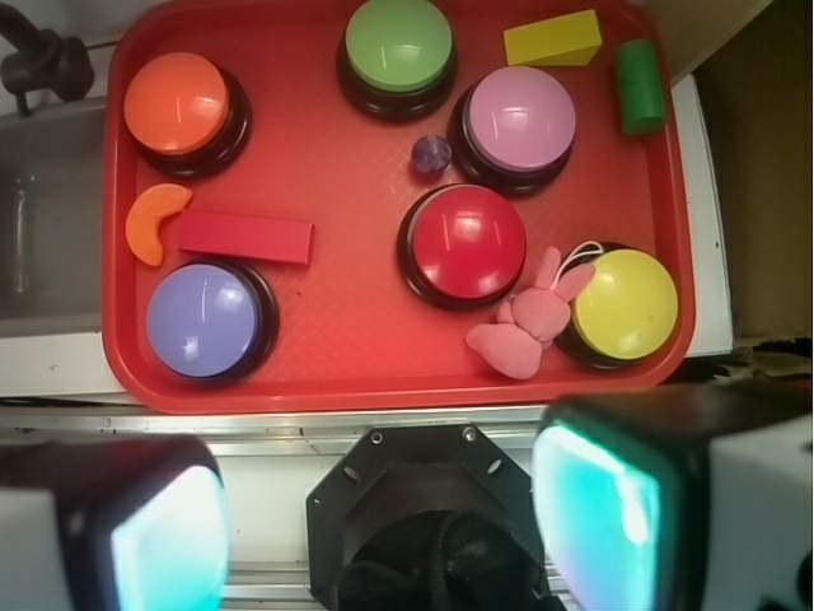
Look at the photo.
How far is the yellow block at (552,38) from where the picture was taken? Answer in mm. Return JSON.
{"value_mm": 294}
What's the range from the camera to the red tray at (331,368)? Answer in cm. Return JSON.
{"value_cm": 29.2}
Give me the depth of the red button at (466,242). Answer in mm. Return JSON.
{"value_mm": 266}
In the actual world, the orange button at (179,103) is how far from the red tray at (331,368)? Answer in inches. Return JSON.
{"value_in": 7.9}
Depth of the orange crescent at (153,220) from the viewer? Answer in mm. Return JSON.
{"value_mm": 281}
